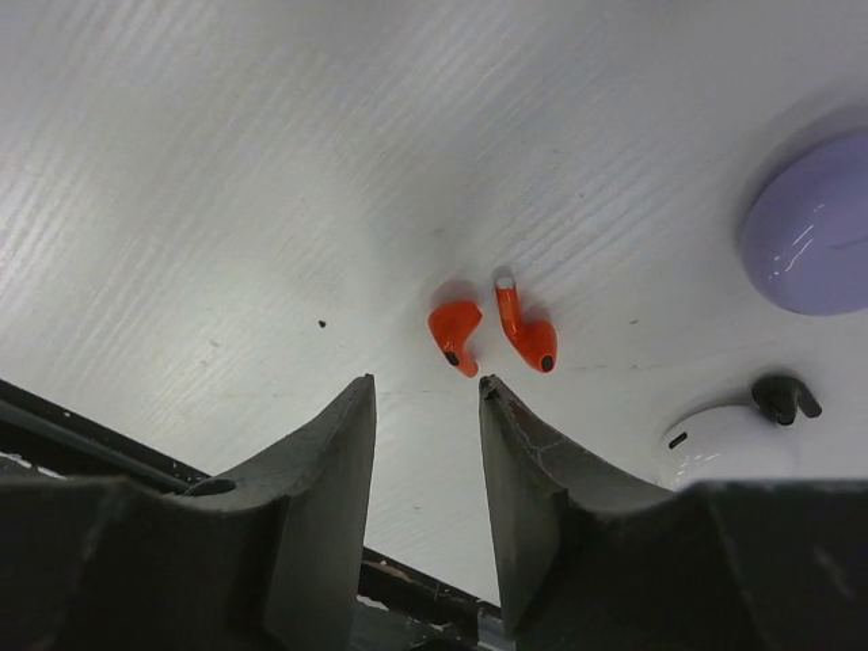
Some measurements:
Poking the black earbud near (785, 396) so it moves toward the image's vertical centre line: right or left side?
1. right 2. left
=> 1
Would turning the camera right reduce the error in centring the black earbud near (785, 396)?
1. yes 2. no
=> 1
